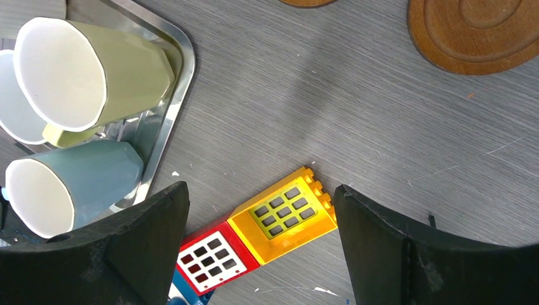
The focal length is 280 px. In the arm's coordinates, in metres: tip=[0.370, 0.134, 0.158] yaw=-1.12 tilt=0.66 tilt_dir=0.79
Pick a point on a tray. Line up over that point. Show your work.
Tray: at (143, 129)
Going straight down, the gripper lands at: (298, 139)
Gap right in the image ≈ -0.190 m
Gap up in the image ≈ 0.001 m
Image right, in the arm's axes = (cos(yaw), sin(yaw)) = (cos(-1.12), sin(-1.12)) = (0.436, -0.900)
Image up, in the arm's axes = (-sin(yaw), cos(yaw)) = (0.900, 0.436)
Move = gap right * image right + gap up * image up = -0.190 * (0.436, -0.900) + 0.001 * (0.900, 0.436) = (-0.082, 0.171) m
Target = tip + move = (0.370, 0.134) + (-0.082, 0.171) = (0.288, 0.305) m
Distance to move = sqrt((-0.082)^2 + 0.171^2) = 0.190 m
Lined up before the move (within 0.02 m)? 0.190 >= 0.02, so no
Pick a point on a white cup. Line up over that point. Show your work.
White cup: at (23, 124)
Going straight down, the gripper lands at: (298, 139)
Gap right in the image ≈ -0.274 m
Gap up in the image ≈ 0.016 m
Image right, in the arm's axes = (cos(yaw), sin(yaw)) = (cos(-1.12), sin(-1.12)) = (0.436, -0.900)
Image up, in the arm's axes = (-sin(yaw), cos(yaw)) = (0.900, 0.436)
Move = gap right * image right + gap up * image up = -0.274 * (0.436, -0.900) + 0.016 * (0.900, 0.436) = (-0.105, 0.254) m
Target = tip + move = (0.370, 0.134) + (-0.105, 0.254) = (0.265, 0.388) m
Distance to move = sqrt((-0.105)^2 + 0.254^2) = 0.275 m
Lined up before the move (within 0.02 m)? 0.275 >= 0.02, so no
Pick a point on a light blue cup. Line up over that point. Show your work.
Light blue cup: at (66, 183)
Going straight down, the gripper lands at: (298, 139)
Gap right in the image ≈ -0.190 m
Gap up in the image ≈ -0.030 m
Image right, in the arm's axes = (cos(yaw), sin(yaw)) = (cos(-1.12), sin(-1.12)) = (0.436, -0.900)
Image up, in the arm's axes = (-sin(yaw), cos(yaw)) = (0.900, 0.436)
Move = gap right * image right + gap up * image up = -0.190 * (0.436, -0.900) + (-0.030) * (0.900, 0.436) = (-0.110, 0.158) m
Target = tip + move = (0.370, 0.134) + (-0.110, 0.158) = (0.260, 0.292) m
Distance to move = sqrt((-0.110)^2 + 0.158^2) = 0.193 m
Lined up before the move (within 0.02 m)? 0.193 >= 0.02, so no
